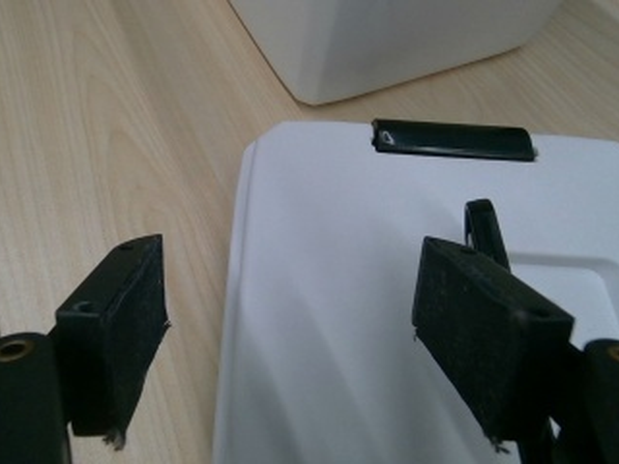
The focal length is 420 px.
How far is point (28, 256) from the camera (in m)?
0.182
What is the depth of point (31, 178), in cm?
20.0
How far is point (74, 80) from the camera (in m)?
0.231
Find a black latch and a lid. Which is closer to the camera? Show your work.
Black latch: pixel (453, 140), depth ≈ 17.8 cm
Lid: pixel (343, 290), depth ≈ 14.8 cm
Comparison: 14.8 < 17.8
Answer: lid
